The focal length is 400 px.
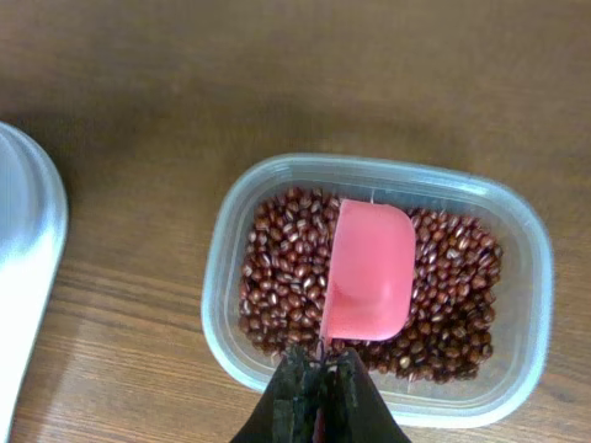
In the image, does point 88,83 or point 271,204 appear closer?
point 271,204

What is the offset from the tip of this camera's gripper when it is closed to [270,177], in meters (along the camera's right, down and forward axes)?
(-0.020, -0.057, 0.108)

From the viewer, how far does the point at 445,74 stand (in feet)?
0.906

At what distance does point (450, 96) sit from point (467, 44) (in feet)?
0.142

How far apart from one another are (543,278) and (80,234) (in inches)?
11.45

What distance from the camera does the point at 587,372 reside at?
0.228 meters

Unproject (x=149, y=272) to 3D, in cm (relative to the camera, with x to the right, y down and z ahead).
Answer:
(-9.9, 3.5, 28.1)

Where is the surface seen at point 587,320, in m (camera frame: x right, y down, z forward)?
(0.182, 0.062, 0.233)

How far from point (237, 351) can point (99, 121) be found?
8.42 inches

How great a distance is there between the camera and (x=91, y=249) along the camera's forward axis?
0.291 metres

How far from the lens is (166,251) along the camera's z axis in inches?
11.12

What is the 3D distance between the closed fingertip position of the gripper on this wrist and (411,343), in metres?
0.130

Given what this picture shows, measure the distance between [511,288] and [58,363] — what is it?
0.287 meters

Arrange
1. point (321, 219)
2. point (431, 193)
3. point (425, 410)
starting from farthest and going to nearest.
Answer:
point (321, 219)
point (431, 193)
point (425, 410)

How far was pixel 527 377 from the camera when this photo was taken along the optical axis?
169 mm

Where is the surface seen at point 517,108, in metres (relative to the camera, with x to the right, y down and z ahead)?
(0.154, -0.078, 0.264)

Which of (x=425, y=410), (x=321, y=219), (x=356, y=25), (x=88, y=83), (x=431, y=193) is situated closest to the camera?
(x=425, y=410)

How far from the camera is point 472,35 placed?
0.279m

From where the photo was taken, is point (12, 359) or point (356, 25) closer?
point (12, 359)

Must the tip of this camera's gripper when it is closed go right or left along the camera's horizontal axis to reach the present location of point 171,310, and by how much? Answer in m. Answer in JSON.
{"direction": "left", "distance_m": 0.090}

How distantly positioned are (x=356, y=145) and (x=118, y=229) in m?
0.176

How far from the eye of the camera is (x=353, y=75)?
0.938 ft

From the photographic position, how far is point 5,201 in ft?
0.857

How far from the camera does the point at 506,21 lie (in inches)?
10.94

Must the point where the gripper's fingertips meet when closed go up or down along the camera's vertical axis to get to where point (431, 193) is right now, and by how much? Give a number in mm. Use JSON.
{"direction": "up", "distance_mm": 49}

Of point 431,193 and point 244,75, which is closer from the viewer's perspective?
point 431,193

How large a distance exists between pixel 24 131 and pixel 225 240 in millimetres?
220
